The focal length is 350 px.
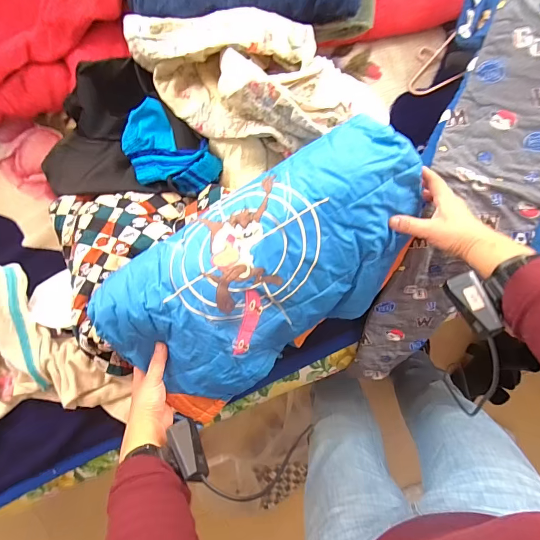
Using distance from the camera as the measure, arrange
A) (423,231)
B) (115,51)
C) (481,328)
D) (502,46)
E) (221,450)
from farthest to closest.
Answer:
1. (221,450)
2. (115,51)
3. (502,46)
4. (423,231)
5. (481,328)

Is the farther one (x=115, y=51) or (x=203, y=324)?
(x=115, y=51)

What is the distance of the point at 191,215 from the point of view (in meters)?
0.572

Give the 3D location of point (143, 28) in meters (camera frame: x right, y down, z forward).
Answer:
(-0.177, -0.337, 0.493)

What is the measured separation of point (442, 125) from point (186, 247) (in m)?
0.437

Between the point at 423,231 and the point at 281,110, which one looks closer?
the point at 423,231

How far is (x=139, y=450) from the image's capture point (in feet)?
1.380

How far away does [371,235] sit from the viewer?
0.449 metres

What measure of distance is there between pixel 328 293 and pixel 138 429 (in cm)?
30.5

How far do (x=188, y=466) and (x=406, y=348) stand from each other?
43.8 centimetres

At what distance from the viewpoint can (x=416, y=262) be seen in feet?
1.778

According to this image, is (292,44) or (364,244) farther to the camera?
(292,44)

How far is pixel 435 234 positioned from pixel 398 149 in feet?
0.365

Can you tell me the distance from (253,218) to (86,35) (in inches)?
15.05

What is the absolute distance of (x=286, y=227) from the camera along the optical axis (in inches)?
17.21

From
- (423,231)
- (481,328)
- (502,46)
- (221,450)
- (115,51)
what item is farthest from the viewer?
(221,450)

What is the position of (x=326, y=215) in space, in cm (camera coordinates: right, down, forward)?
(6.9, -6.6, 43.3)

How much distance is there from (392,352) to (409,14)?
0.568 meters

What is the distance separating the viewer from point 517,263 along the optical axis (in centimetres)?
35.8

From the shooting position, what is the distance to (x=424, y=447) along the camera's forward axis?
2.192 feet

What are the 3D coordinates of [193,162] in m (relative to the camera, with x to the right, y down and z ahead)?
(-0.120, -0.168, 0.553)

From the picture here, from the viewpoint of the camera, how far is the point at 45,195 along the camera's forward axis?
61.7 centimetres

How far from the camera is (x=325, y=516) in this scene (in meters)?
0.544
